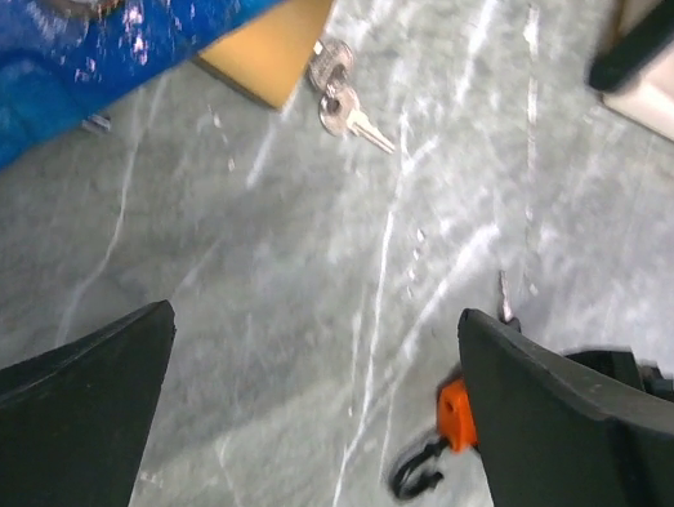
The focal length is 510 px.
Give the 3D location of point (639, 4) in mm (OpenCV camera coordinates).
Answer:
(194, -159, 322)

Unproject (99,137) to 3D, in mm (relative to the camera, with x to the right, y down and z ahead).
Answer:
(-73, -36, 154)

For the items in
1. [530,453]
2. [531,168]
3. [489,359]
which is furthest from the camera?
[531,168]

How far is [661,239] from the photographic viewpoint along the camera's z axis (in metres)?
0.47

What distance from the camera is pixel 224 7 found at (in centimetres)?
13.4

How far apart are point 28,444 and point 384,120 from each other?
18.7cm

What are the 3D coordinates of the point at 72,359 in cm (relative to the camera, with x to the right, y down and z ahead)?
(-5.2, 2.1, 9.9)

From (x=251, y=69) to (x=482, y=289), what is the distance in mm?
196

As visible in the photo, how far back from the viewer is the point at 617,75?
317 mm

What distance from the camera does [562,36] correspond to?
30.3 centimetres

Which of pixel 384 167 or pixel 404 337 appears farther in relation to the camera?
pixel 404 337

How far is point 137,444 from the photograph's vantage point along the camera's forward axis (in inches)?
4.89

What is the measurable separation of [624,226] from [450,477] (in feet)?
0.83

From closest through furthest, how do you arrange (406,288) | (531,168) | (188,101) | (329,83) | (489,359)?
1. (489,359)
2. (188,101)
3. (329,83)
4. (406,288)
5. (531,168)

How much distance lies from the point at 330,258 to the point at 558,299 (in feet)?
0.72

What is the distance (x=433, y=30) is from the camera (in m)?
0.23

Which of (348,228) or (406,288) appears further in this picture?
(406,288)

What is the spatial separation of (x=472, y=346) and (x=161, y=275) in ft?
0.35

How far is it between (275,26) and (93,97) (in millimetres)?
68

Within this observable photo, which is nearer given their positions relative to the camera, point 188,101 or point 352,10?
point 188,101

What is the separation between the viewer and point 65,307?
15.8 cm

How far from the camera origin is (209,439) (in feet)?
0.66

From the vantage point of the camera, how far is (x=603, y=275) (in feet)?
1.34
